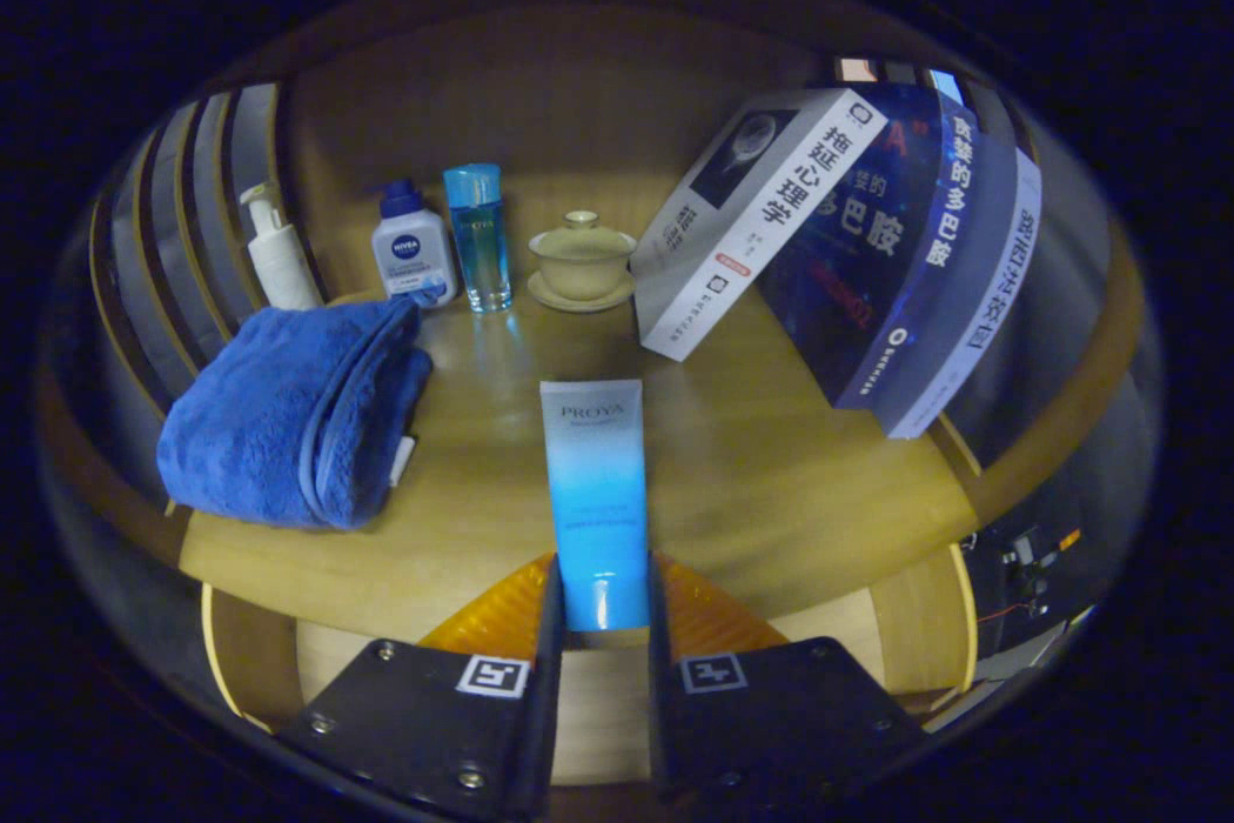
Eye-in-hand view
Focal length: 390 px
If a gradient fades the image to black at its bottom edge, which of the slim blue bottle at x=471, y=180 or the tube would be dimmed more? the tube
If this were one lens of a stereo pair, which would show the smaller disparity between left and right images: the tube or the slim blue bottle at x=471, y=180? the slim blue bottle
If a waterline drawn on the image rose steadily from its bottom edge, which of the tube or the slim blue bottle at x=471, y=180 would it reach first? the tube
